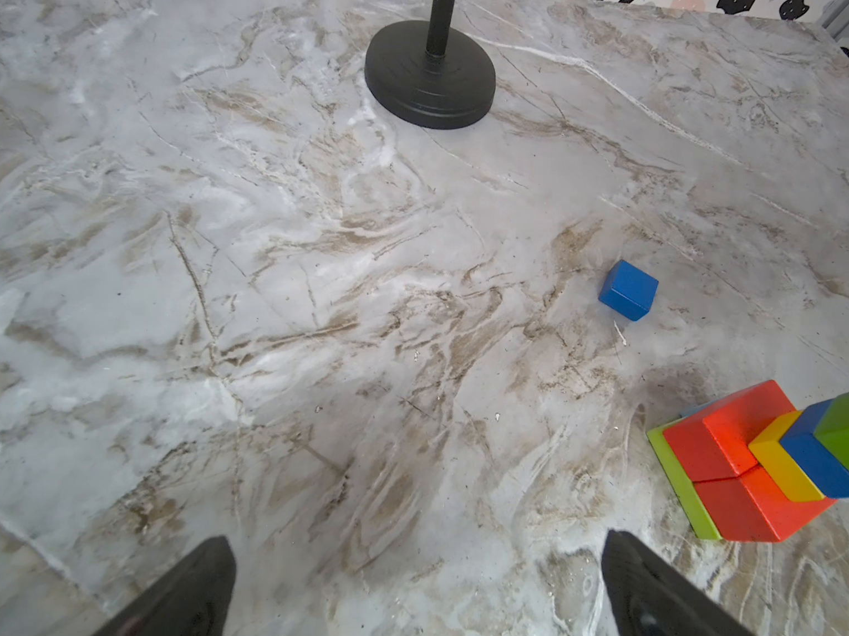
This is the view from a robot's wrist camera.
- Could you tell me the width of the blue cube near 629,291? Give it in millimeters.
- 34 millimeters
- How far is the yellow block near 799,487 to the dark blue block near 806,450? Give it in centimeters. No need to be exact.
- 2 centimeters
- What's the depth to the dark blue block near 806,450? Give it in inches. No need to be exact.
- 7 inches
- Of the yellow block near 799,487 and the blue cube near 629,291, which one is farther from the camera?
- The blue cube
